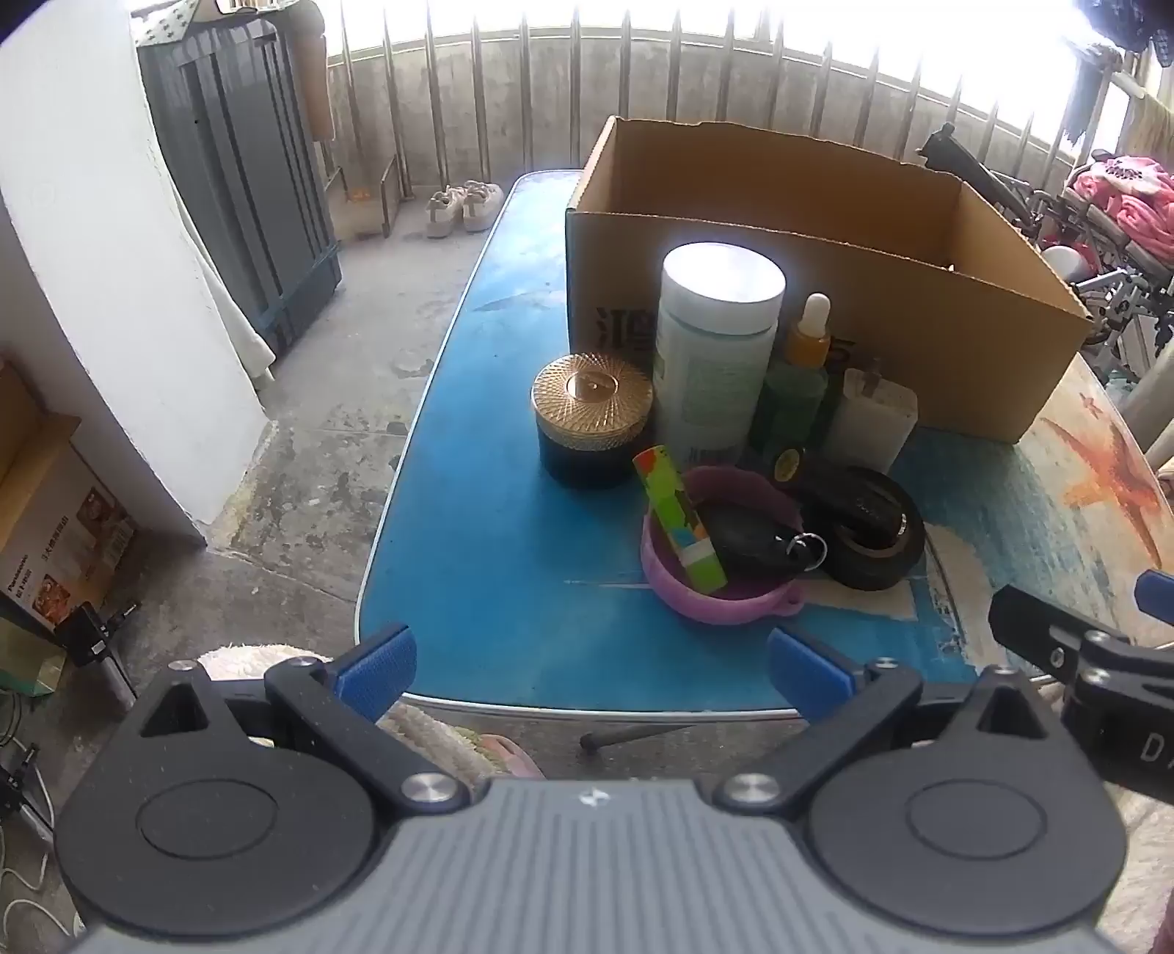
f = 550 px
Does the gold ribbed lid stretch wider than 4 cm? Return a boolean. true
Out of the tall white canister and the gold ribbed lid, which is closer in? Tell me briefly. The tall white canister, it seems.
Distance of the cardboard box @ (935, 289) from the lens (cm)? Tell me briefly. 20.8 cm, roughly.
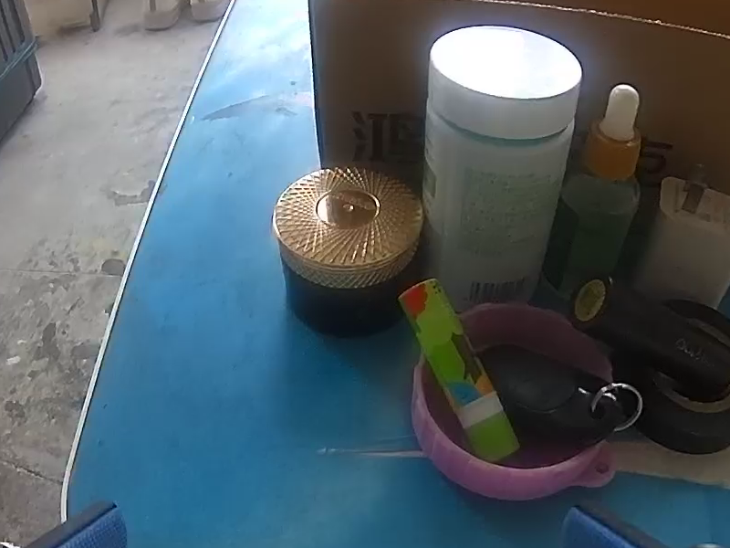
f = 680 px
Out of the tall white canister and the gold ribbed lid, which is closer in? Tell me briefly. The tall white canister, it seems.
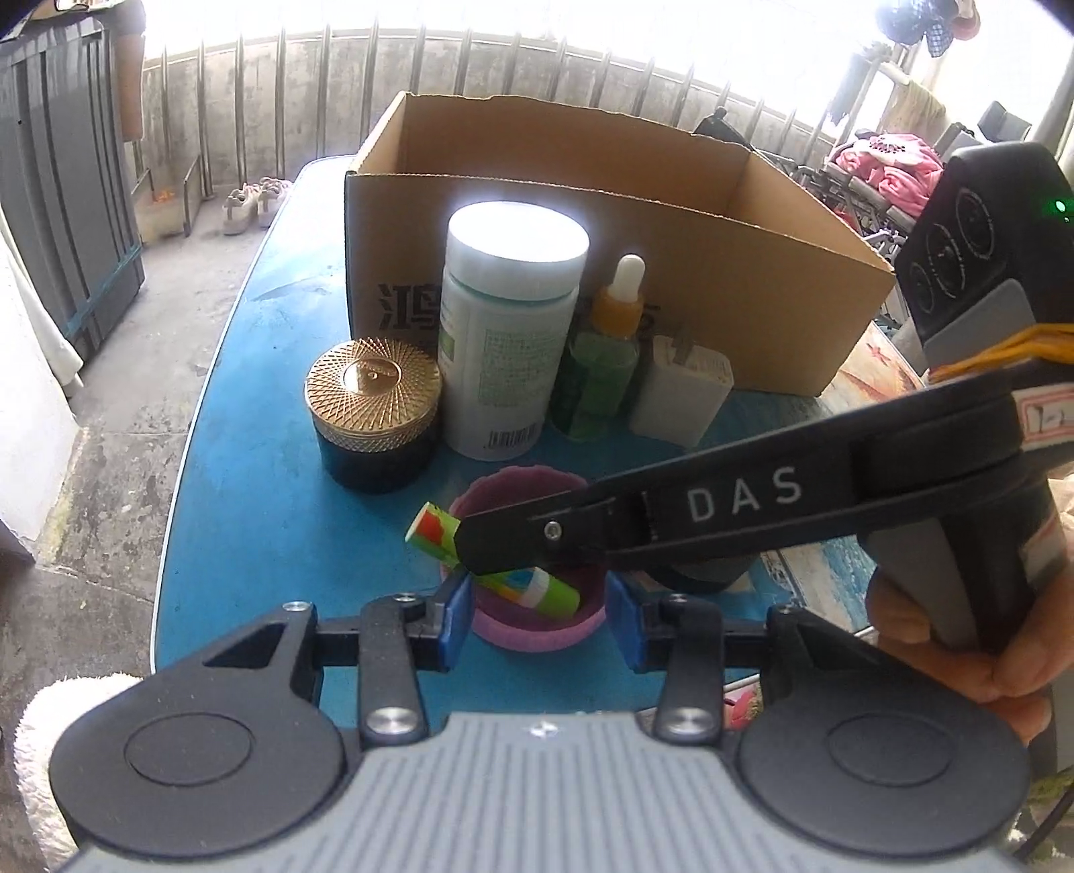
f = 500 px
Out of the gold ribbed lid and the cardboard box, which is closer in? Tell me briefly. The gold ribbed lid, it seems.
